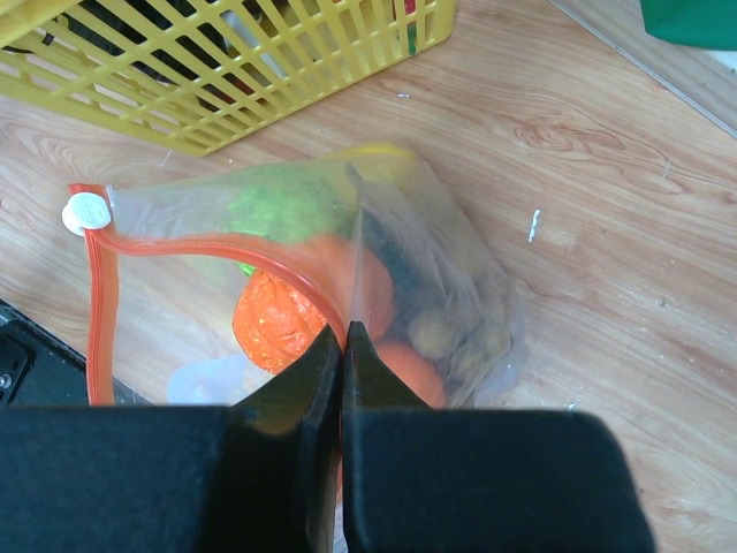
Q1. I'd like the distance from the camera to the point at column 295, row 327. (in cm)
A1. 18.3

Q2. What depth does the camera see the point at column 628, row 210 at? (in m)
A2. 0.337

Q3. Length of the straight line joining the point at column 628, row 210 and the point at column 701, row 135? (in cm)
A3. 7.5

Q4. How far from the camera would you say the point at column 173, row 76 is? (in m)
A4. 0.279

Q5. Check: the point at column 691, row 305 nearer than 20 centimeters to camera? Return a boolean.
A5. false

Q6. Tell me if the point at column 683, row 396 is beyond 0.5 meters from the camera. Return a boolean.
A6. false

